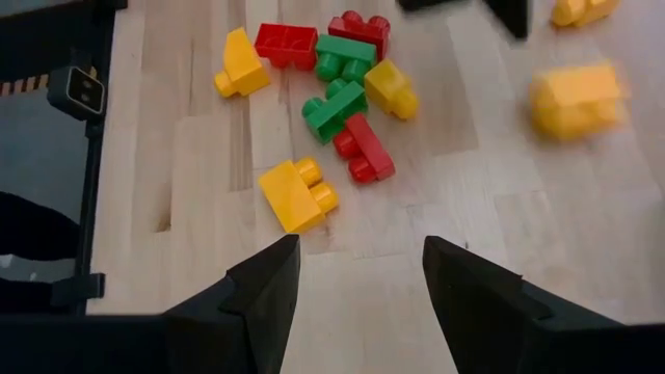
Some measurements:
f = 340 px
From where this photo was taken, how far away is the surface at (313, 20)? The distance between the camera and the surface at (313, 20) comes out to 40.5 centimetres.
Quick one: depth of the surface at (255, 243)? In camera coordinates, the surface at (255, 243) has a depth of 33.6 centimetres.
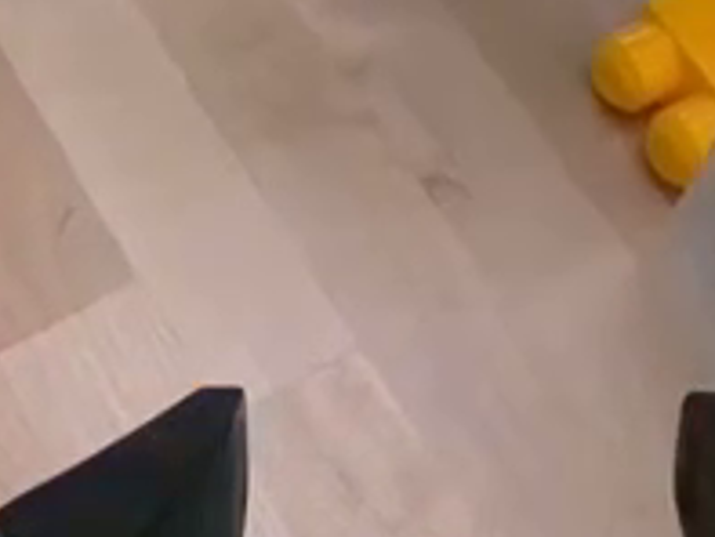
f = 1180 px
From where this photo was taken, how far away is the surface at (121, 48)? The distance between the camera and the surface at (121, 48) comes out to 38.7 centimetres.
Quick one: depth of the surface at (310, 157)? In camera coordinates, the surface at (310, 157) has a depth of 38.0 centimetres.
